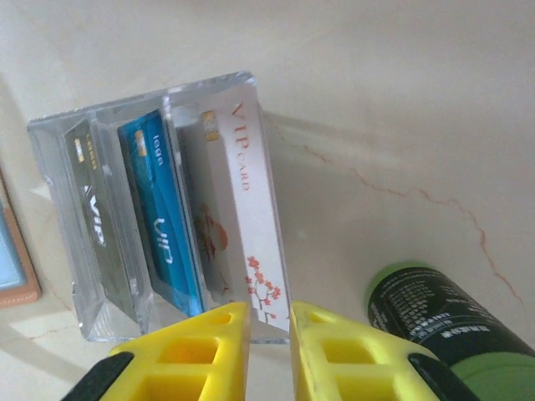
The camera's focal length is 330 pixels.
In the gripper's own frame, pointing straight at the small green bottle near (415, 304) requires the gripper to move down.
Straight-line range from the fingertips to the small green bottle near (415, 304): 7.9 centimetres.
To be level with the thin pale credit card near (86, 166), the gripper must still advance 6.9 centimetres.
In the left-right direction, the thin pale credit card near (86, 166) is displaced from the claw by 8.3 centimetres to the left.
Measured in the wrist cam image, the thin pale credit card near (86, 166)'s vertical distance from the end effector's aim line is 2.0 centimetres up.
